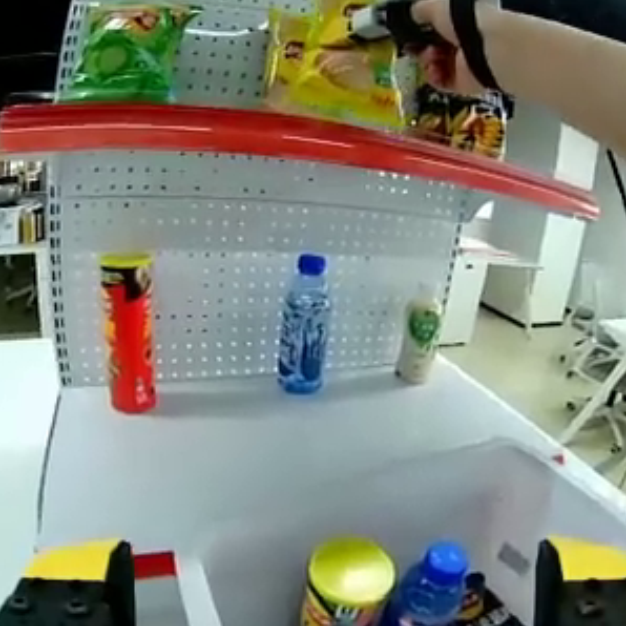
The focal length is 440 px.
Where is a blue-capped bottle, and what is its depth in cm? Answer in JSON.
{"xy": [307, 305], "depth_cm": 63.3}
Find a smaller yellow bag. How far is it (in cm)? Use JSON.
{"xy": [345, 80], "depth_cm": 38.6}
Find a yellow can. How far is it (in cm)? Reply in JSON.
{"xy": [349, 578], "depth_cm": 31.7}
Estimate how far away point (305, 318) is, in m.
0.64
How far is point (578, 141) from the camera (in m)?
3.79
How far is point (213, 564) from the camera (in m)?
0.31
